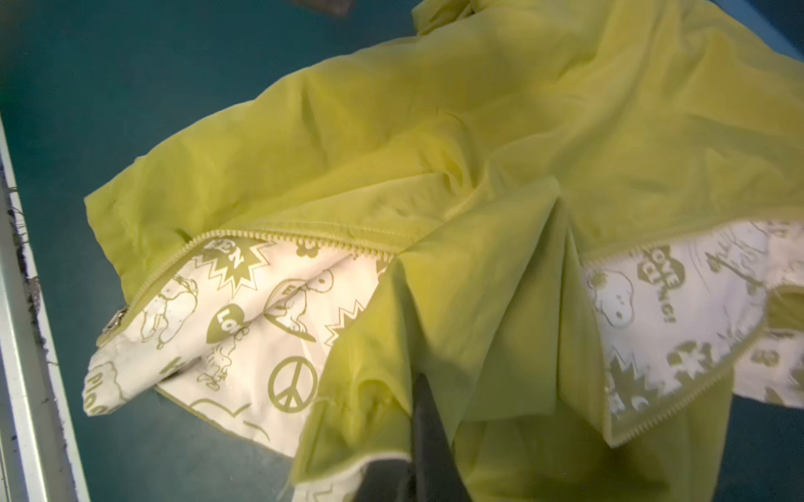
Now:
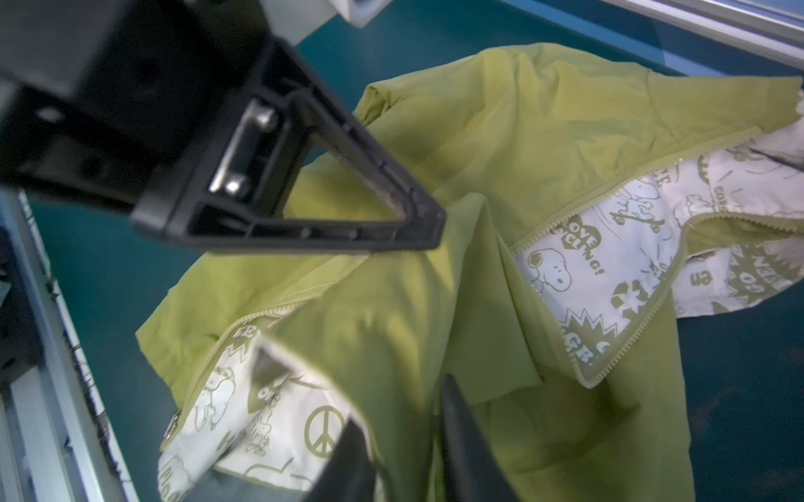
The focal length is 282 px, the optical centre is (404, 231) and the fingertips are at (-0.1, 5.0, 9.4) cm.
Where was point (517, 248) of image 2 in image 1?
[585, 260]
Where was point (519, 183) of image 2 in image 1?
[610, 177]
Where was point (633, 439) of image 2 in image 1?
out of view
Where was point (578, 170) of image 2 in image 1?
[692, 186]
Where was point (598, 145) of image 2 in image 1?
[729, 163]
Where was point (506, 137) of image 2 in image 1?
[610, 109]
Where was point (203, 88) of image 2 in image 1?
out of view
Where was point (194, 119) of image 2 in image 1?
out of view
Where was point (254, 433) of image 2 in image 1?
[211, 362]
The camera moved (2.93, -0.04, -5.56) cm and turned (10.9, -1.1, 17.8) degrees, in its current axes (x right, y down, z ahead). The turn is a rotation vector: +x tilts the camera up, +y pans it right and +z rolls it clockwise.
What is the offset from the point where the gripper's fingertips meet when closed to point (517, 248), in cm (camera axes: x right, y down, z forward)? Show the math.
Same point in image 1: (585, 260)
Lens distortion: small
With the camera's turn undone = (585, 260) rotated by (-10.9, 1.1, -17.8) degrees = (605, 255)
Parallax in x = 605 - 517 = 88 px
Pixels from centre = 605 - 404 = 201 px
Depth = (focal length * move right - pixels from centre * move ahead) / parallax = (282 * 2.93 - 201 * (-5.56)) / 88 = (826.26 - (-1117.56)) / 88 = 1943.82 / 88 = 22.1 cm
Right of the camera = (x - centre x) * depth / focal length = (517 - 404) * 22.1 / 282 = 8.9 cm
Down from the camera = (y - centre y) * depth / focal length = (248 - 231) * 22.1 / 282 = 1.3 cm
From the fingertips = (right, down, depth) - fingertips = (8.9, 1.3, 22.1) - (-0.1, 5.0, 9.4) = (9.0, -3.7, 12.7) cm
Between the fingers? no
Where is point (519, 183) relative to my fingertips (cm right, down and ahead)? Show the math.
Same point in image 1: (610, 177)
Lens distortion: small
With the camera's turn undone = (610, 177) rotated by (-10.9, 1.1, -17.8) degrees = (593, 171)
Parallax in x = 593 - 519 = 74 px
Pixels from centre = 593 - 404 = 189 px
Depth = (focal length * move right - pixels from centre * move ahead) / parallax = (282 * 2.93 - 189 * (-5.56)) / 74 = (826.26 - (-1050.84)) / 74 = 1877.1 / 74 = 25.4 cm
Right of the camera ≈ 10.4 cm
Down from the camera ≈ -4.0 cm
From the fingertips = (right, down, depth) - fingertips = (10.4, -4.0, 25.4) - (-0.1, 5.0, 9.4) = (10.5, -9.0, 16.0) cm
Between the fingers? no
